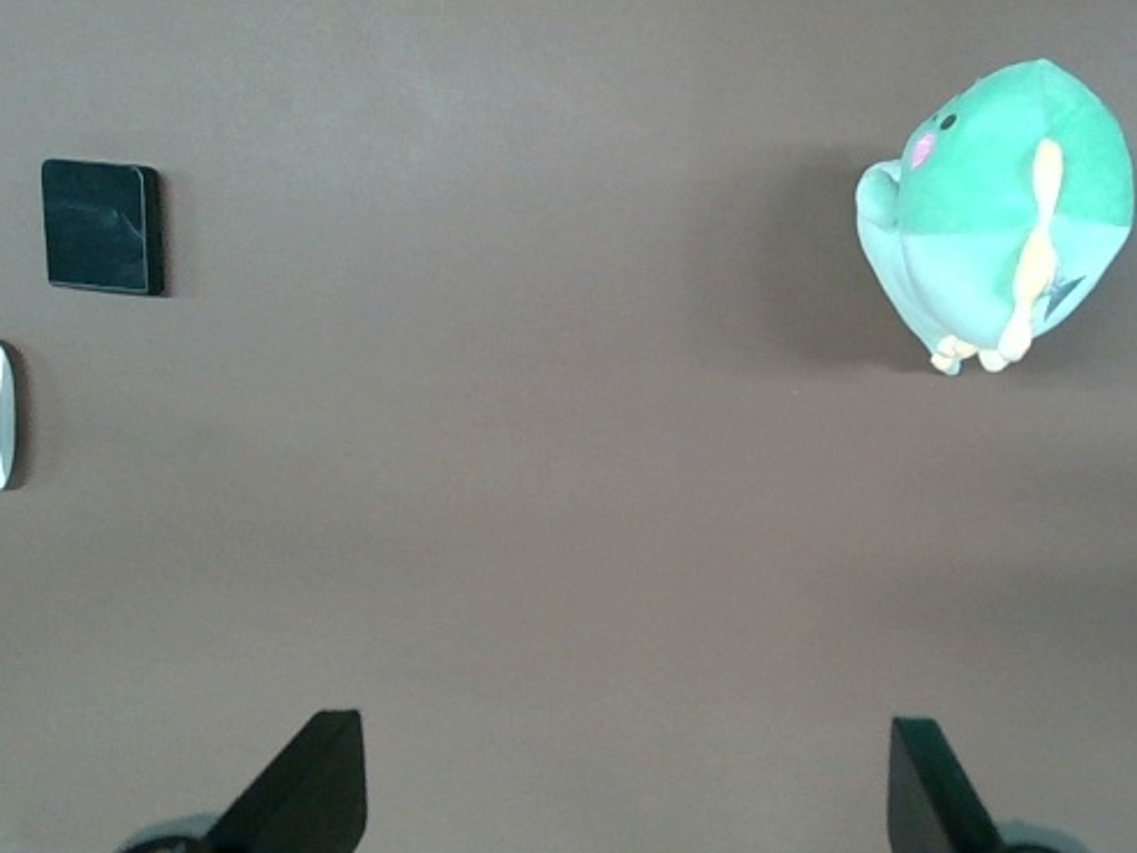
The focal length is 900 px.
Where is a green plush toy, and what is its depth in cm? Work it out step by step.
Position in the image: (994, 225)
Endpoints: (922, 123), (1078, 303)
Size in pixels = √((1078 - 922)² + (303 - 123)²) = 238 px
True size ≈ 10.8 cm
Distance from the camera = focal length × true size / size in pixels = 900 × 10.8 / 238 = 40.8 cm
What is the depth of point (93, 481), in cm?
64.1
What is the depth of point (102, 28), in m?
0.578
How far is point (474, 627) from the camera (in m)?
0.636
